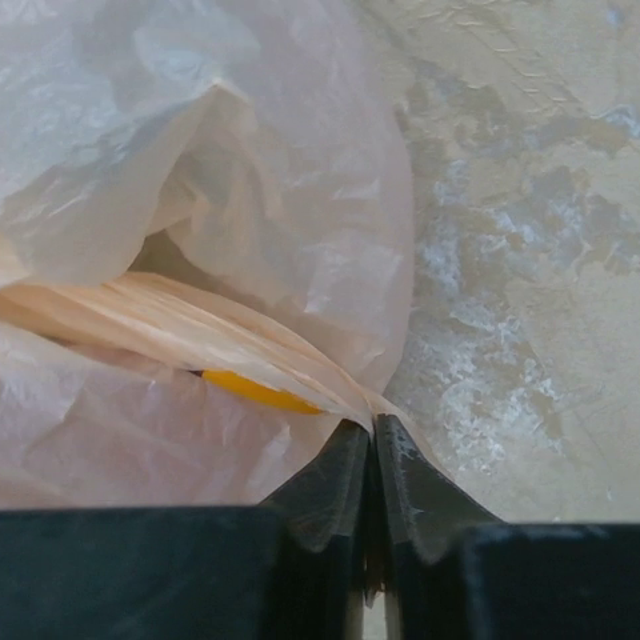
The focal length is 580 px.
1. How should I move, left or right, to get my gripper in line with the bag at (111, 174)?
Left.
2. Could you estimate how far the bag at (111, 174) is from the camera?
13.2 cm.
